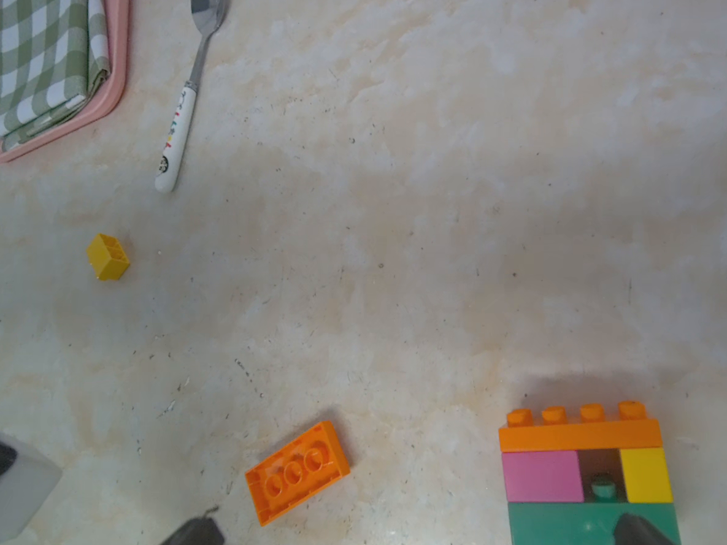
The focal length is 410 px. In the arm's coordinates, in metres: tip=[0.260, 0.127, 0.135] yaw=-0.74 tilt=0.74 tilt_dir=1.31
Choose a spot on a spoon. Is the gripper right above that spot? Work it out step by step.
Spoon: pixel (194, 74)
Where the gripper would land: (502, 454)
Gap right in the picture ≈ -0.246 m
Gap up in the picture ≈ 0.250 m
Picture right, in the arm's axes = (cos(yaw), sin(yaw)) = (cos(-0.74), sin(-0.74)) = (0.738, -0.674)
Picture up, in the arm's axes = (-sin(yaw), cos(yaw)) = (0.674, 0.738)
Move = gap right × picture right + gap up × picture up = -0.246 × (0.738, -0.674) + 0.250 × (0.674, 0.738) = (-0.013, 0.350) m
Target = tip + move = (0.260, 0.127) + (-0.013, 0.350) = (0.247, 0.477) m
Length of the move = √((-0.013)² + 0.350²) = 0.350 m
Lined up (within 0.02 m)? 0.350 ≥ 0.02, so no
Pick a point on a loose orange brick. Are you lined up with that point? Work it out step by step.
Loose orange brick: pixel (296, 472)
Where the gripper would land: (502, 454)
Gap right in the picture ≈ -0.128 m
Gap up in the picture ≈ -0.023 m
Picture right, in the arm's axes = (cos(yaw), sin(yaw)) = (cos(-0.74), sin(-0.74)) = (0.738, -0.674)
Picture up, in the arm's axes = (-sin(yaw), cos(yaw)) = (0.674, 0.738)
Move = gap right × picture right + gap up × picture up = -0.128 × (0.738, -0.674) + (-0.023) × (0.674, 0.738) = (-0.110, 0.069) m
Target = tip + move = (0.260, 0.127) + (-0.110, 0.069) = (0.150, 0.196) m
Length of the move = √((-0.110)² + 0.069²) = 0.130 m
Lined up (within 0.02 m)? 0.130 ≥ 0.02, so no
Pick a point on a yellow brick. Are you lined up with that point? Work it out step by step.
Yellow brick: pixel (110, 256)
Where the gripper would land: (502, 454)
Gap right in the picture ≈ -0.310 m
Gap up in the picture ≈ 0.114 m
Picture right, in the arm's axes = (cos(yaw), sin(yaw)) = (cos(-0.74), sin(-0.74)) = (0.738, -0.674)
Picture up, in the arm's axes = (-sin(yaw), cos(yaw)) = (0.674, 0.738)
Move = gap right × picture right + gap up × picture up = -0.310 × (0.738, -0.674) + 0.114 × (0.674, 0.738) = (-0.152, 0.293) m
Target = tip + move = (0.260, 0.127) + (-0.152, 0.293) = (0.108, 0.420) m
Length of the move = √((-0.152)² + 0.293²) = 0.330 m
Lined up (within 0.02 m)? 0.330 ≥ 0.02, so no
